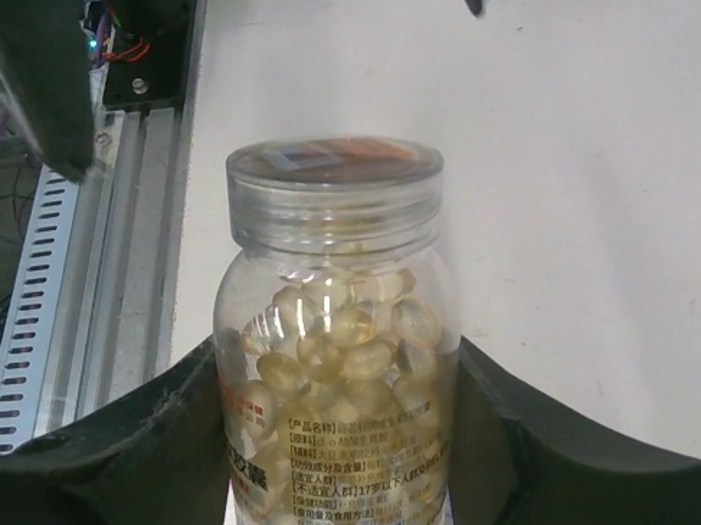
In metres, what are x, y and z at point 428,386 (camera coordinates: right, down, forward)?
(0.014, 0.023, 0.102)

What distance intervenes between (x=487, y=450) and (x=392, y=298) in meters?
0.03

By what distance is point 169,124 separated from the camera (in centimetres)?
46.6

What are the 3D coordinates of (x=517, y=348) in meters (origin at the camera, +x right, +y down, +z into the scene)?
(0.103, 0.054, 0.346)

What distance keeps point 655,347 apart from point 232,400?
12.27 inches

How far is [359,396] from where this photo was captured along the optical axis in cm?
9.6

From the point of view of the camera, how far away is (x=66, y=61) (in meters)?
0.13

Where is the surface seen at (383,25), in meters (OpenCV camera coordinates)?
(0.028, -0.204, 0.484)

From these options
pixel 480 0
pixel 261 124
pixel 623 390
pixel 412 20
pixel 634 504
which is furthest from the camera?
pixel 412 20

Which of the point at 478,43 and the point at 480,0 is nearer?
the point at 480,0

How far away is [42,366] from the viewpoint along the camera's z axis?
1.247ft

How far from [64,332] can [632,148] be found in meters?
0.42

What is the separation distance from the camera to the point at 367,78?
45.8cm

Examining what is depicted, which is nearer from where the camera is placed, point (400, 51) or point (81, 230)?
point (81, 230)

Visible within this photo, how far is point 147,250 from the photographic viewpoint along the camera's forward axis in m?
0.41

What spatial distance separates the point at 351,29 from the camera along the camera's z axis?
0.48 m

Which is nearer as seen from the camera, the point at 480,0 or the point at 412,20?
the point at 480,0

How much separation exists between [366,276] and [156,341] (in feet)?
1.06

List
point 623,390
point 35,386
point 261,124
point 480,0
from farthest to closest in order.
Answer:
point 261,124 → point 35,386 → point 623,390 → point 480,0

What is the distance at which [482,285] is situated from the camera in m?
0.37

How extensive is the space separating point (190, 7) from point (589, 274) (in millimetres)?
412

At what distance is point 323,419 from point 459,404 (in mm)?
34

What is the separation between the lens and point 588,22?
0.46 metres
